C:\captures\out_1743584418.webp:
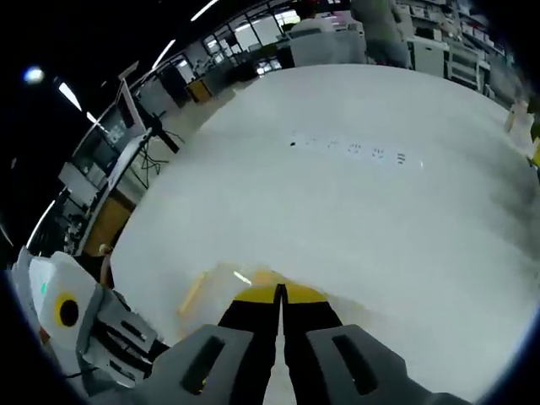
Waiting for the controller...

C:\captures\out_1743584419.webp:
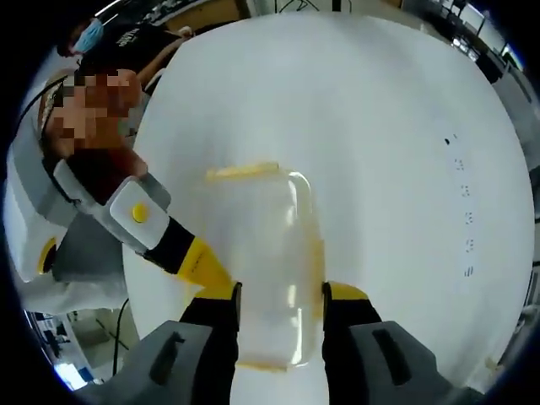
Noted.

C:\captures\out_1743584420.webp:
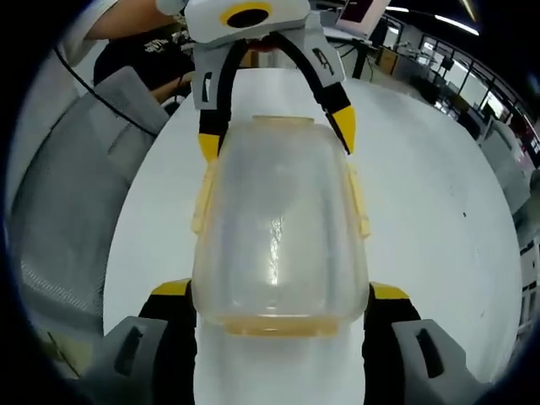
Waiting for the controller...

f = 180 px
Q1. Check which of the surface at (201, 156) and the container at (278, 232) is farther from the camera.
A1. Probably the surface at (201, 156).

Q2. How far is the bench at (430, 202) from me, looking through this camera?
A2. It's roughly 209mm from the lens.

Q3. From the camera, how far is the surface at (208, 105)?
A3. It's about 126mm away.

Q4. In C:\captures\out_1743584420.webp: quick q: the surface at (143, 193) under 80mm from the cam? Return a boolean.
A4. False

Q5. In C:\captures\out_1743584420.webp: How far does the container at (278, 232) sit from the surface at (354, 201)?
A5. Estimated: 59mm.

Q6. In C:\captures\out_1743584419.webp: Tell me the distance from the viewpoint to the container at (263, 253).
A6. I'd say 200mm.

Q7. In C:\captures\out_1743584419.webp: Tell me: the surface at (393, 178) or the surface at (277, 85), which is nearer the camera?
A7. The surface at (393, 178) is closer to the camera.

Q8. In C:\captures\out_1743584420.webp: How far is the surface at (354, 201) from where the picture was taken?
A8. The surface at (354, 201) sits about 119mm away.

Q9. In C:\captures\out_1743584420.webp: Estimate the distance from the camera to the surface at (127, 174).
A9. Looks like 228mm.

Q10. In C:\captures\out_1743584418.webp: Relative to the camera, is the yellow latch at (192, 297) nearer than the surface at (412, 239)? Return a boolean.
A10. False

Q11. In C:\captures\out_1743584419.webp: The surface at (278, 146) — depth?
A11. 217mm.

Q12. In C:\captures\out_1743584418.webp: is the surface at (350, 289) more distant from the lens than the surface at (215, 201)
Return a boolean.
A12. False

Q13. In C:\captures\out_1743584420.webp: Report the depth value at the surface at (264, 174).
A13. The depth is 128mm.

